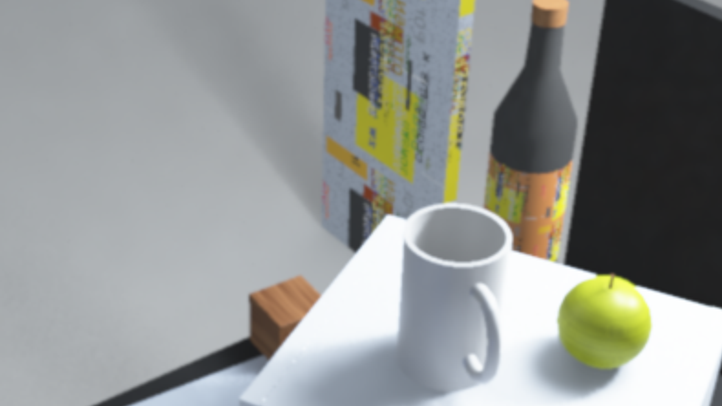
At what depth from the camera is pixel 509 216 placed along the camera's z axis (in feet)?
3.78

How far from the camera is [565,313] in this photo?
0.84 metres

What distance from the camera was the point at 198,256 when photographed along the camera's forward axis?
8.420 feet

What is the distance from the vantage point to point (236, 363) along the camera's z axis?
1.12m

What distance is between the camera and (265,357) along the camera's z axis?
112.4 centimetres

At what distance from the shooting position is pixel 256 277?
251.5cm

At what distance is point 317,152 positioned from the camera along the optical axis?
2930 millimetres

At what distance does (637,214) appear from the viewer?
1.33 m
